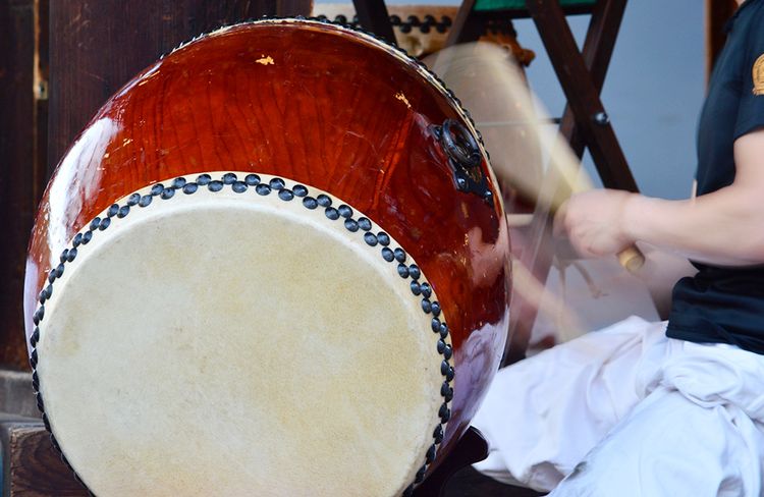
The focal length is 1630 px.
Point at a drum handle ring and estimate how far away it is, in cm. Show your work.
Location: (459, 144)
Endpoints: (443, 121), (475, 166)
Size in the image = sqrt((475 - 443)**2 + (166 - 121)**2) = 55 px
Real size ~ 7.0 cm
Distance = focal length * real size / size in the image = 1630 * 7.0 / 55 = 207.5 cm
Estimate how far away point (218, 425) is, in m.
1.979
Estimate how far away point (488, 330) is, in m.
2.081
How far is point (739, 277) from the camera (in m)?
2.250
